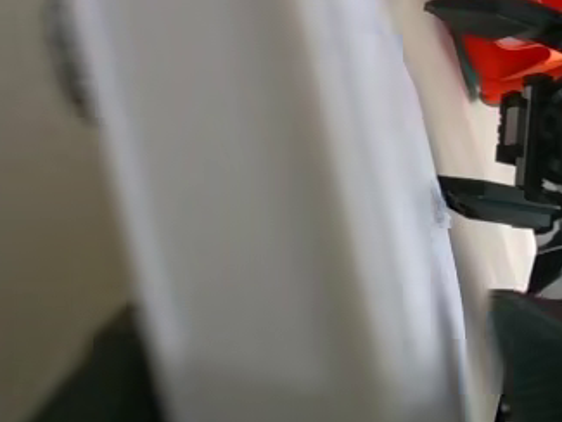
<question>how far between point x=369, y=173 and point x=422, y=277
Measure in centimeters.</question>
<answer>around 1.2cm</answer>
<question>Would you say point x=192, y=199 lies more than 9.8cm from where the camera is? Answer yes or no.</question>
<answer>no</answer>
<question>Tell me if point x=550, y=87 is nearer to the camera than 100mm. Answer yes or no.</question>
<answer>no</answer>
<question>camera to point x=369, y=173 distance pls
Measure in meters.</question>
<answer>around 0.066m</answer>
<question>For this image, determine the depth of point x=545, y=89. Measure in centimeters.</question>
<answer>around 31.9cm</answer>
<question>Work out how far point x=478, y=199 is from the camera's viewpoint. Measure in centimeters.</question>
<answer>around 31.6cm</answer>
